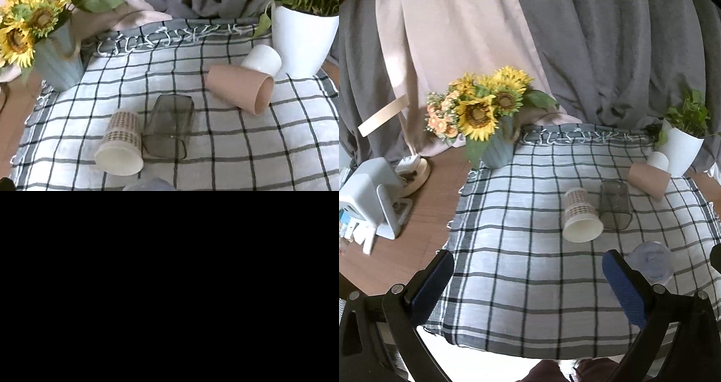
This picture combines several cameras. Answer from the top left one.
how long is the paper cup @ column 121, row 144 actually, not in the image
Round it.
4 inches

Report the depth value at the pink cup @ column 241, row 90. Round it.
15 inches

